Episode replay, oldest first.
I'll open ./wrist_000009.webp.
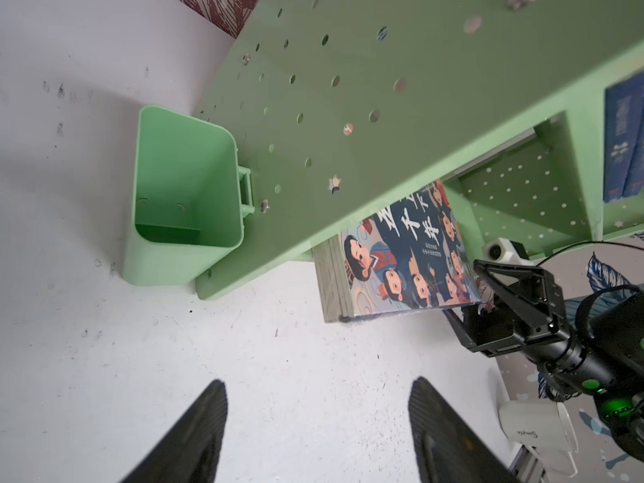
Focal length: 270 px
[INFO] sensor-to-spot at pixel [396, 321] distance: 46.0 centimeters
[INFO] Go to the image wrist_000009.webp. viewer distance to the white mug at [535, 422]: 55.3 centimeters
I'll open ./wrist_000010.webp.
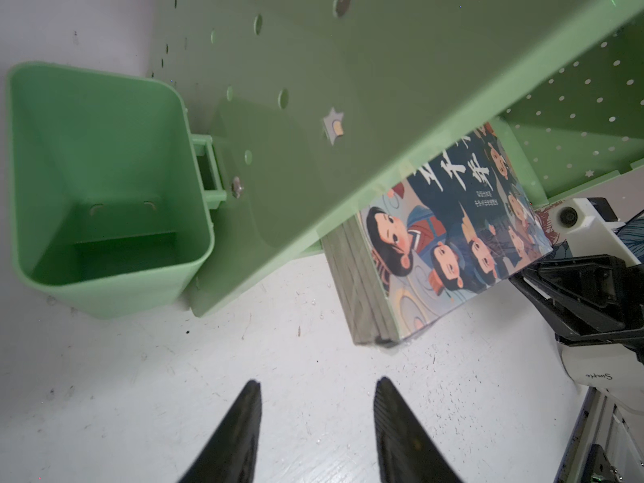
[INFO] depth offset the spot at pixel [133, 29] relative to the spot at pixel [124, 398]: 9.3 centimeters
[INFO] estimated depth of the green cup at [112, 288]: 10.4 centimeters
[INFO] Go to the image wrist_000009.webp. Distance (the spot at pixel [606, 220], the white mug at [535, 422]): 38.7 centimeters
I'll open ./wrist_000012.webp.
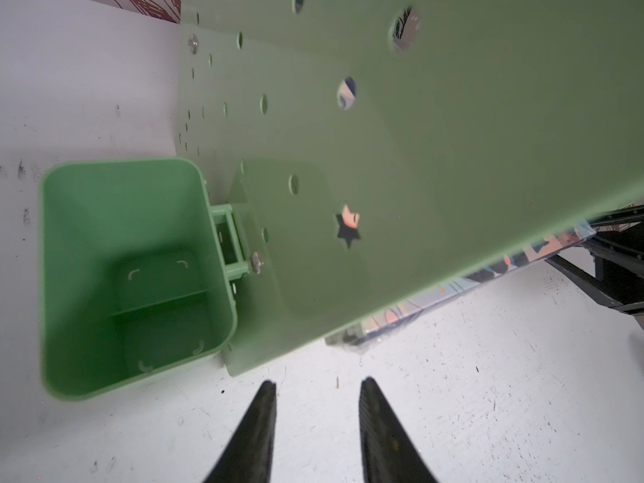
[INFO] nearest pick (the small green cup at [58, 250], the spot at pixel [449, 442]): The small green cup at [58, 250]
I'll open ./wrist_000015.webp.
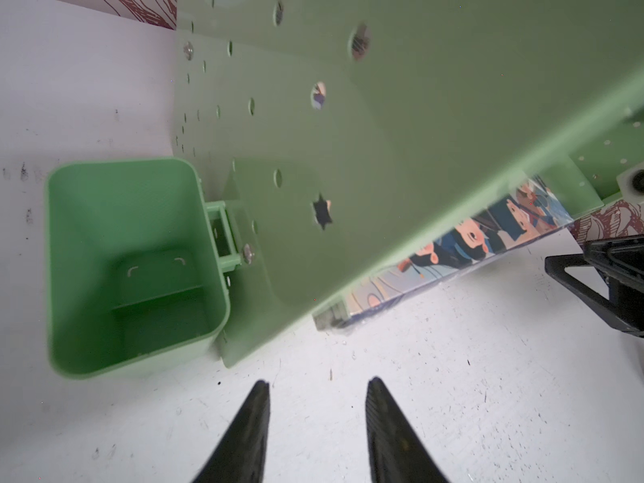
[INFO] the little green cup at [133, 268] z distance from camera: 19.9 centimeters
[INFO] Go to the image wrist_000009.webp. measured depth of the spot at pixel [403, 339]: 45.7 centimeters
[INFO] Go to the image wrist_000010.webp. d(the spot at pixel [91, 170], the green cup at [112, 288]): 10.0 centimeters
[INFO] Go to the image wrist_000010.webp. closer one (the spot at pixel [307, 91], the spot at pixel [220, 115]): The spot at pixel [307, 91]
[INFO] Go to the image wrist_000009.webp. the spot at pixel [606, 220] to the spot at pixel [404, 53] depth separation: 30.7 centimeters
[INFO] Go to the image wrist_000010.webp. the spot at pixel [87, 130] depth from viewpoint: 13.8 centimeters
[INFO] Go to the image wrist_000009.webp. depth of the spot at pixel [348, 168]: 13.2 centimeters
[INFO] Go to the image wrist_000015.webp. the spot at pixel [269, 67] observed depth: 8.2 centimeters
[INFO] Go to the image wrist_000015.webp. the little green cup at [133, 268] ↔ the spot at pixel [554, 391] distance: 49.2 centimeters
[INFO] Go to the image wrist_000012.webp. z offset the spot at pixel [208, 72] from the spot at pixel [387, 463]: 7.3 centimeters
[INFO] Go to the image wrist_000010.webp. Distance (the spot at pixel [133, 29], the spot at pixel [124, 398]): 30.3 centimeters
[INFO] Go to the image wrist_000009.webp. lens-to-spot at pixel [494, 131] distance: 9.0 centimeters
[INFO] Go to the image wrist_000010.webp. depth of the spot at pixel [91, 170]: 16.2 centimeters
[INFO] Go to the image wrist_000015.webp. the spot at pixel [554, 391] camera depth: 35.7 centimeters
